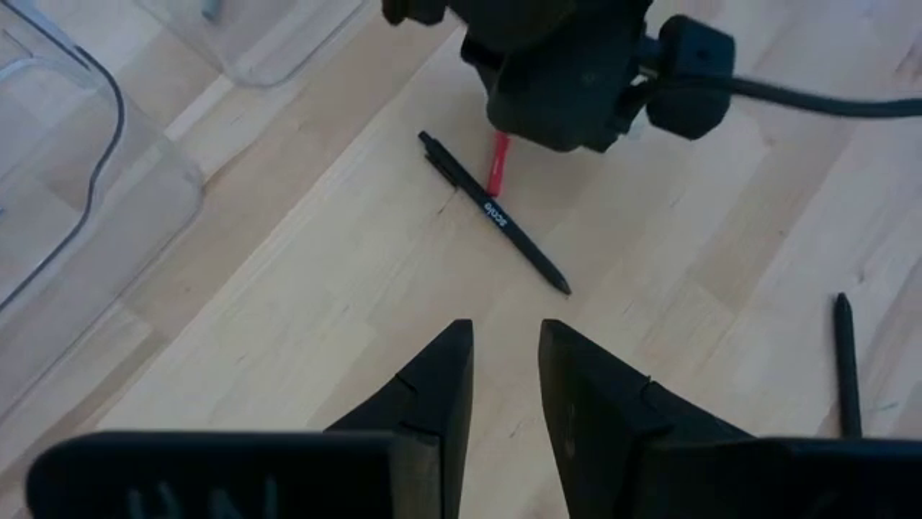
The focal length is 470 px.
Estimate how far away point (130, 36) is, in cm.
30.2
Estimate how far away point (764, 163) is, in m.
0.347
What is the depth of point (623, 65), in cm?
19.5
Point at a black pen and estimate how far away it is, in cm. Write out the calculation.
Location: (440, 157)
Endpoints: (419, 137), (570, 288)
Apparent size = sqrt((570 - 419)^2 + (288 - 137)^2) = 214 px
Physical size: about 14.3 cm
Distance from the camera = focal length * physical size / apparent size = 470 * 14.3 / 214 = 31.4 cm
